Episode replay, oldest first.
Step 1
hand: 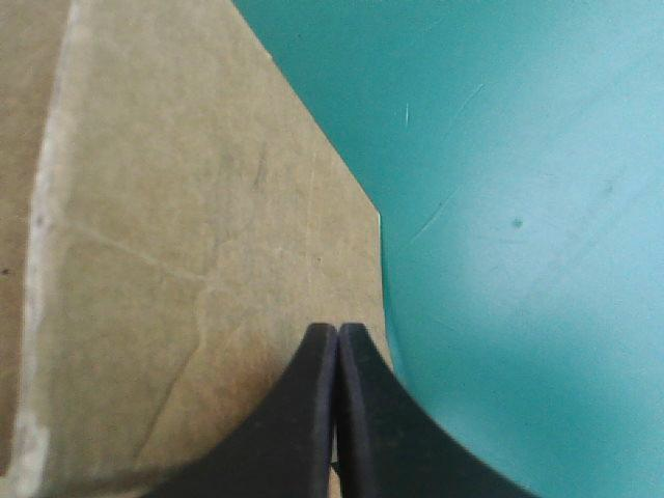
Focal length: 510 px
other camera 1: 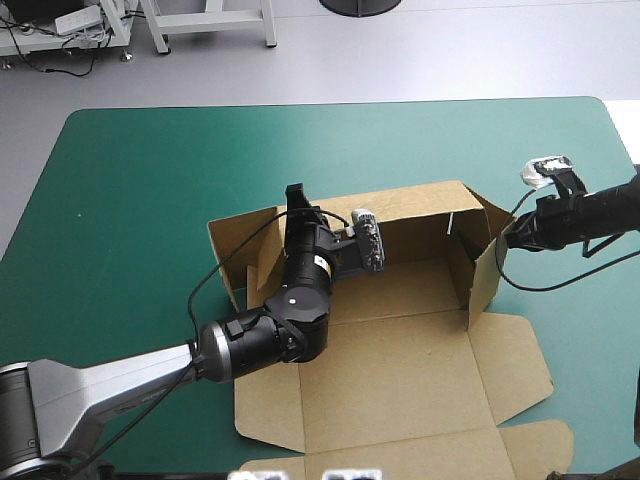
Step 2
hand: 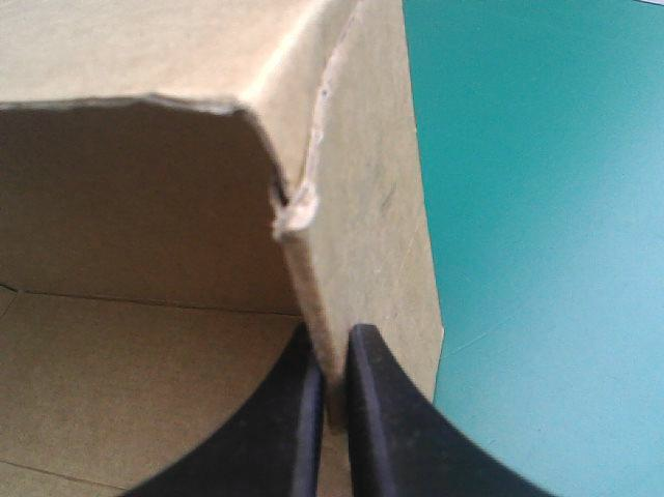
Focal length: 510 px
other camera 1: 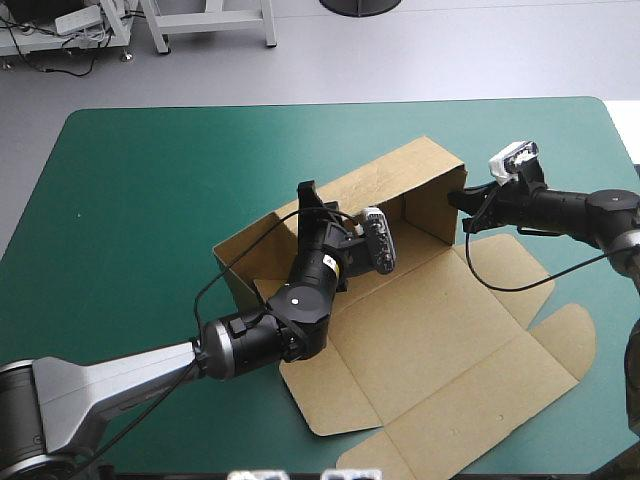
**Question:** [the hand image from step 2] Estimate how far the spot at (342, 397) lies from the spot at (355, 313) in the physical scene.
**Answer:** approx. 1.7 cm

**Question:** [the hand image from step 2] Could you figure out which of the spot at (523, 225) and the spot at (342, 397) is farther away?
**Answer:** the spot at (523, 225)

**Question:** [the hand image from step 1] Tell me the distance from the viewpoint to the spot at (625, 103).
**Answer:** approx. 21.5 cm

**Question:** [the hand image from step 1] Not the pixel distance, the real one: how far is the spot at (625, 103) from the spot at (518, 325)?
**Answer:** approx. 10.2 cm

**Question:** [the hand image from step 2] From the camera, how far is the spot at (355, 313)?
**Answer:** approx. 10.9 cm

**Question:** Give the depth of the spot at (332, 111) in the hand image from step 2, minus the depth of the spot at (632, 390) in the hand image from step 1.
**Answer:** -10.6 cm

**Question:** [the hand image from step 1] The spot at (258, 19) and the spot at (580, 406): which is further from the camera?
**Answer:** the spot at (258, 19)

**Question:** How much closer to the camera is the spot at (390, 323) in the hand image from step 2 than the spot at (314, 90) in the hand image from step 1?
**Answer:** 13.6 cm

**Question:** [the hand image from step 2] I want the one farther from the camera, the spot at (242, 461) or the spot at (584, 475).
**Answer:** the spot at (584, 475)

